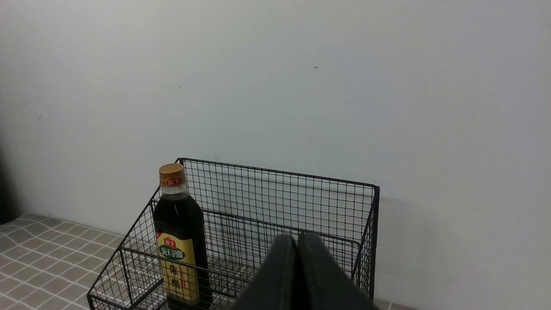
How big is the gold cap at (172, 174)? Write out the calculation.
Physical size ~ 3.4 cm
Endpoints: (159, 176), (184, 174)
Size in pixels = sqrt((184 - 159)**2 + (176 - 174)**2) = 25 px
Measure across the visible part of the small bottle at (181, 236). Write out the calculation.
Physical size ~ 7.0 cm
Endpoints: (157, 240), (204, 234)
Size in pixels = sqrt((204 - 157)**2 + (240 - 234)**2) = 47 px
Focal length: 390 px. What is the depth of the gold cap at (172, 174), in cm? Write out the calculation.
Depth = focal length * physical size / size in pixels = 390 * 3.4 / 25 = 53.0 cm
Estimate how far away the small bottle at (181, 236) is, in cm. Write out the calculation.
Depth = focal length * physical size / size in pixels = 390 * 7.0 / 47 = 58.1 cm
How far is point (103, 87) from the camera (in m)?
0.816
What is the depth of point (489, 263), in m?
0.584
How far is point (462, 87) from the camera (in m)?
0.515
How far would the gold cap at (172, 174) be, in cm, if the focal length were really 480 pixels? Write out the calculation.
Depth = focal length * physical size / size in pixels = 480 * 3.4 / 25 = 65.3 cm
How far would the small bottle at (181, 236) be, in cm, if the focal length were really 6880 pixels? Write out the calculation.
Depth = focal length * physical size / size in pixels = 6880 * 7.0 / 47 = 1024.7 cm
